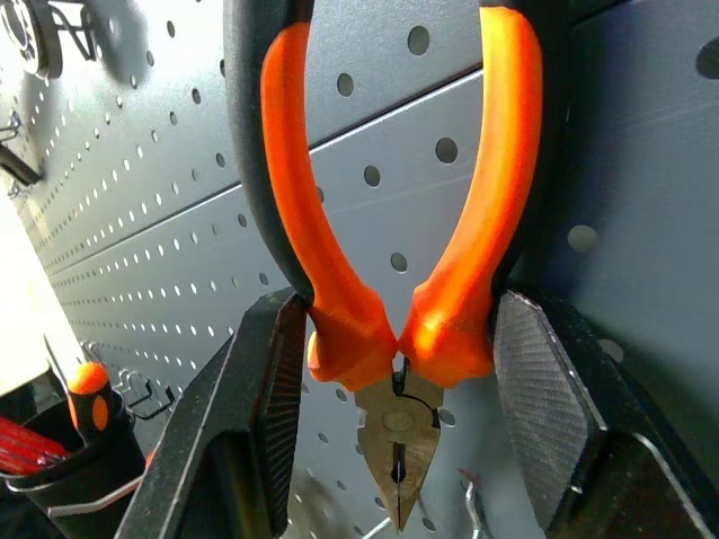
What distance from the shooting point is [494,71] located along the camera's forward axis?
0.067m

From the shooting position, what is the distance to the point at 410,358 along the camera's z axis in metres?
0.094

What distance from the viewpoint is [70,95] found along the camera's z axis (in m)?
0.260

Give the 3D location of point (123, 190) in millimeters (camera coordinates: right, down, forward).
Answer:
(-139, -47, 258)

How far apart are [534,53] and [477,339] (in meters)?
0.052

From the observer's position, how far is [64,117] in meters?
0.287

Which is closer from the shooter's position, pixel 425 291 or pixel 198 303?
pixel 425 291

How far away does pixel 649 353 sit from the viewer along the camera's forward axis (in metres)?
0.091

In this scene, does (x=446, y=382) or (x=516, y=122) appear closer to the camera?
(x=516, y=122)

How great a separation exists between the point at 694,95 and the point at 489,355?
0.057 metres

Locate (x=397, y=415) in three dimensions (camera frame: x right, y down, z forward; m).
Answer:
(0.009, 0.035, 0.107)

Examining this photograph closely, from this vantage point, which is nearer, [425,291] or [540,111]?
[540,111]

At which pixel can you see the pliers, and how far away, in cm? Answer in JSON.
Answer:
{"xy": [351, 312], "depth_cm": 8.6}

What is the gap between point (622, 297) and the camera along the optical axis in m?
0.090

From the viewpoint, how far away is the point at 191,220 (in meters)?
0.209

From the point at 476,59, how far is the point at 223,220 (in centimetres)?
13.1

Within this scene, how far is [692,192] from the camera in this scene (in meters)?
0.075
